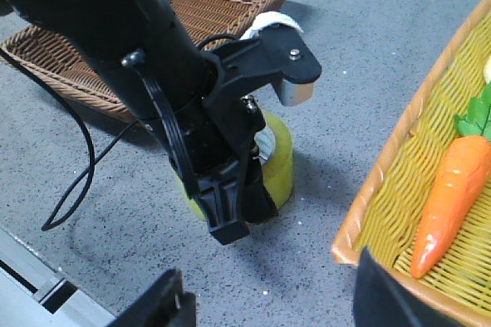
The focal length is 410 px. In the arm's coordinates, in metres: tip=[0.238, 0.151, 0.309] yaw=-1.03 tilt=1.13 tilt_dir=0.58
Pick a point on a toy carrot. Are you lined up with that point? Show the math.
Toy carrot: pixel (463, 170)
Spot straight below the gripper: below the image
Gap right in the image: about 0.144 m
Gap up in the image: about 0.180 m
Image right, in the arm's axes = (cos(yaw), sin(yaw)) = (cos(-1.03), sin(-1.03)) = (0.515, -0.857)
Image up, in the arm's axes = (-sin(yaw), cos(yaw)) = (0.857, 0.515)
Move = gap right * image right + gap up * image up = 0.144 * (0.515, -0.857) + 0.180 * (0.857, 0.515) = (0.228, -0.031) m
Target = tip + move = (0.238, 0.151) + (0.228, -0.031) = (0.466, 0.120) m
Length of the move = sqrt(0.228^2 + (-0.031)^2) = 0.230 m
Lined up (within 0.02 m)? 0.230 >= 0.02, so no
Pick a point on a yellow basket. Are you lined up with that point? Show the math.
Yellow basket: pixel (478, 285)
Spot straight below the gripper: below the image
Gap right in the image: about 0.138 m
Gap up in the image: about 0.099 m
Image right, in the arm's axes = (cos(yaw), sin(yaw)) = (cos(-1.03), sin(-1.03)) = (0.515, -0.857)
Image up, in the arm's axes = (-sin(yaw), cos(yaw)) = (0.857, 0.515)
Move = gap right * image right + gap up * image up = 0.138 * (0.515, -0.857) + 0.099 * (0.857, 0.515) = (0.156, -0.067) m
Target = tip + move = (0.238, 0.151) + (0.156, -0.067) = (0.394, 0.084) m
Length of the move = sqrt(0.156^2 + (-0.067)^2) = 0.170 m
Lined up (within 0.02 m)? 0.170 >= 0.02, so no
